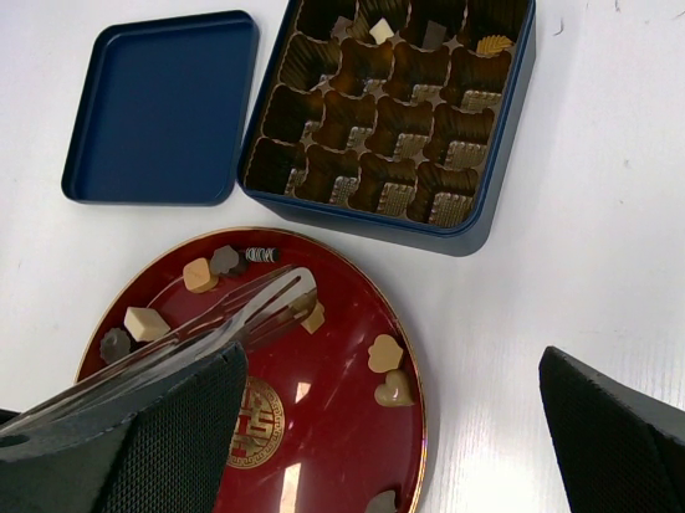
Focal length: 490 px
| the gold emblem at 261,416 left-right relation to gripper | left |
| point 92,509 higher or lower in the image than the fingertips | lower |
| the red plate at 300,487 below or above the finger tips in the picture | below |
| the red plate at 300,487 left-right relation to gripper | left |
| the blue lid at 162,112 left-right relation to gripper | left |
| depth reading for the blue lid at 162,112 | 46.1 cm |
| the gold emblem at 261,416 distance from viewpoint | 37.6 cm |
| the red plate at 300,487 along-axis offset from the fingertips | 4.0 cm |
